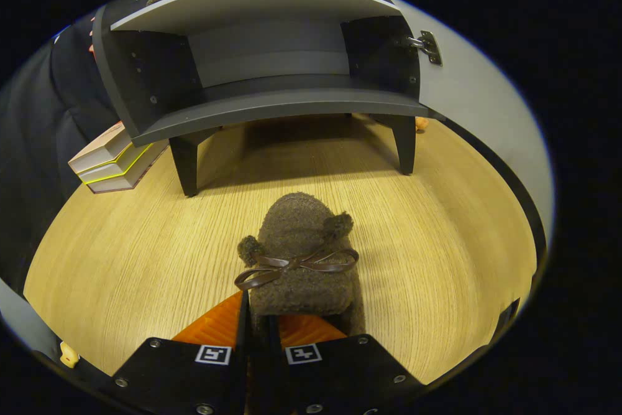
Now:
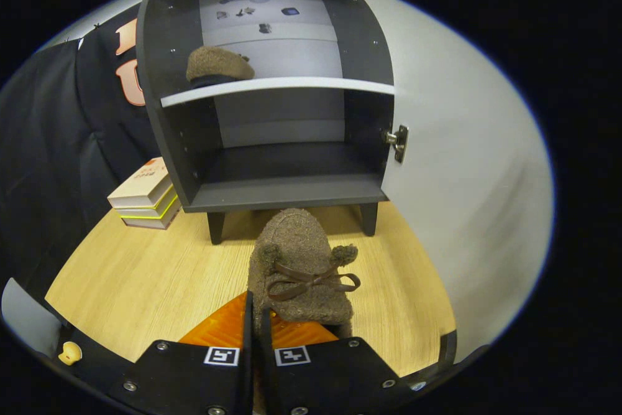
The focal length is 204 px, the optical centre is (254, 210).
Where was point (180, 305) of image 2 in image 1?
[138, 289]
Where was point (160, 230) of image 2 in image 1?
[127, 191]
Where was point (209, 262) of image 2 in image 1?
[180, 222]
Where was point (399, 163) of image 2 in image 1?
[438, 66]
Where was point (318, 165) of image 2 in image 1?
[323, 85]
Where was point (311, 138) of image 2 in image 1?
[308, 70]
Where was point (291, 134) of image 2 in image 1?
[283, 66]
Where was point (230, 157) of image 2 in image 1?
[208, 92]
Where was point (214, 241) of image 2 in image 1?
[187, 193]
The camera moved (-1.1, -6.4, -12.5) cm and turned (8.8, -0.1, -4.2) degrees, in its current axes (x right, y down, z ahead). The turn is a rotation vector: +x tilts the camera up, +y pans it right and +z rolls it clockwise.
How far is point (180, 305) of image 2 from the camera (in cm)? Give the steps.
Same point in image 1: (138, 289)
Lens distortion: too large to triangulate
Depth by eye ≈ 28.8 cm
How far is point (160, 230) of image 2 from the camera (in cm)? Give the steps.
Same point in image 1: (127, 191)
Lens distortion: too large to triangulate
Depth by eye ≈ 46.6 cm
